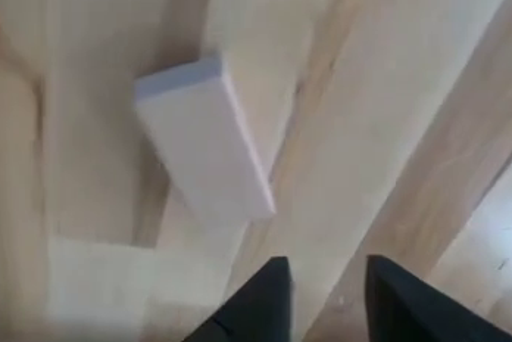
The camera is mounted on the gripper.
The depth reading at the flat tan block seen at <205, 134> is 180 mm.
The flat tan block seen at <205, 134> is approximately 36 mm in width.
